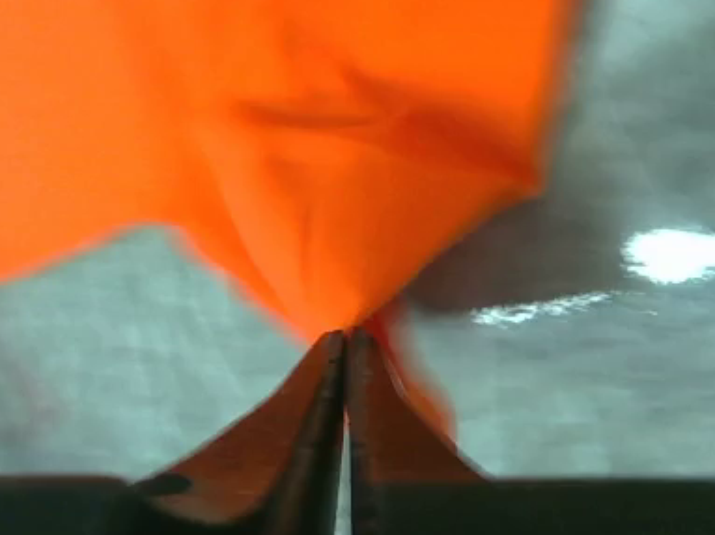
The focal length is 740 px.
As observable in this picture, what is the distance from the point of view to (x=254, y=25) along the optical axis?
225 millimetres

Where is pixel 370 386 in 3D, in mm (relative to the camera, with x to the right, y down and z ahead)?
(2, 18, 112)

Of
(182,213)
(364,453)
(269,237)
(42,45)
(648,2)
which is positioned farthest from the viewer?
(42,45)

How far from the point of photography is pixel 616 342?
0.633ft

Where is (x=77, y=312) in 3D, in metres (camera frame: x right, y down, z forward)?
(-0.150, 0.024, 0.396)

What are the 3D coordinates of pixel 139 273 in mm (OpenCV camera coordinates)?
(-101, 3, 340)

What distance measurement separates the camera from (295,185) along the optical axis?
0.733ft

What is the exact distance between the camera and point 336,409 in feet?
0.400

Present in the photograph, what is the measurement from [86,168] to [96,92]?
41 mm

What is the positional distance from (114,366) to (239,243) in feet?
0.527

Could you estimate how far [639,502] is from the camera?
3.3cm

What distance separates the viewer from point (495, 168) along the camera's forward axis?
0.627 ft

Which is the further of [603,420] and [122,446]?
[122,446]

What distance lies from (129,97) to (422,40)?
0.141 metres

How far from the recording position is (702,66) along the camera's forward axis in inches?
6.15

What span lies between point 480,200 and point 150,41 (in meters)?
0.145

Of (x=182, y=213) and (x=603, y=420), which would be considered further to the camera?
(x=182, y=213)

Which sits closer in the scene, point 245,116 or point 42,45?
point 245,116

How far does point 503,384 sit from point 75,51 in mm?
214

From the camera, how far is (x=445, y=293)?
0.739 feet

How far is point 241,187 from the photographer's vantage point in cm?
24.3

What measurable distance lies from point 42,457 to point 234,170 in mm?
365

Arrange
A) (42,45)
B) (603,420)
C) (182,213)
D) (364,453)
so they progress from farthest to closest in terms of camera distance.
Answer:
(42,45)
(182,213)
(603,420)
(364,453)
